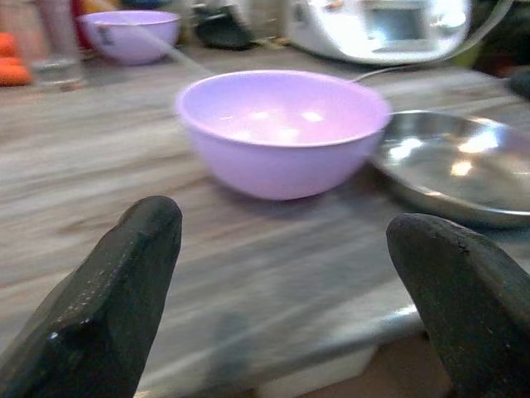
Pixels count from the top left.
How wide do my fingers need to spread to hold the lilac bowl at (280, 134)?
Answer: About 4.4in
